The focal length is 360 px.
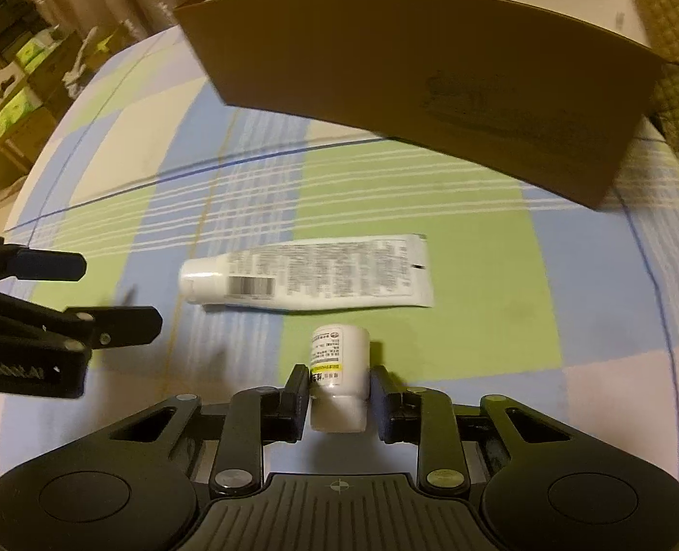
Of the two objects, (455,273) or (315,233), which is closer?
(455,273)

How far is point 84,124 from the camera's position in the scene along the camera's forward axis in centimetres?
41.9

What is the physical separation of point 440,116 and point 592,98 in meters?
0.098

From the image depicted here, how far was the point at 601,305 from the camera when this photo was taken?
16.0 centimetres

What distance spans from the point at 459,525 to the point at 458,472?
1.5cm

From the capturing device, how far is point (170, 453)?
6.0 cm

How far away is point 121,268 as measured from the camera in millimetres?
254

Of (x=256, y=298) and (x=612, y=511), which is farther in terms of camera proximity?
(x=256, y=298)

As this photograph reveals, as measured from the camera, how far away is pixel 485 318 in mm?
175

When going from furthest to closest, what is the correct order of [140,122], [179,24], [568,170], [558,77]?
[140,122]
[179,24]
[568,170]
[558,77]

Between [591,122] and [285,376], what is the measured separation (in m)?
0.211

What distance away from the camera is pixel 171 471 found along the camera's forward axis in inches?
2.13

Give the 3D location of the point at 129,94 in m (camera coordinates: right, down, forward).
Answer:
(-0.304, -0.266, 0.414)

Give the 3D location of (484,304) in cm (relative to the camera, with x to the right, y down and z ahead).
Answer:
(7.6, 1.5, 17.9)

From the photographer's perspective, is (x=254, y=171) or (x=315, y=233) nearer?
(x=315, y=233)

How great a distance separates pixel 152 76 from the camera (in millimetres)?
421

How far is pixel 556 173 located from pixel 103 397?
331mm

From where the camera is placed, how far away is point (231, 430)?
0.240 ft

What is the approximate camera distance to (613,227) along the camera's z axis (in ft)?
0.585

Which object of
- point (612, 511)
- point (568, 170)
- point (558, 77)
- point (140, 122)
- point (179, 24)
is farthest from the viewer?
point (140, 122)

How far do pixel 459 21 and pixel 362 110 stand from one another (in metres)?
0.111

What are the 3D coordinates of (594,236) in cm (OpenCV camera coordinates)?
(15.4, -2.5, 18.0)
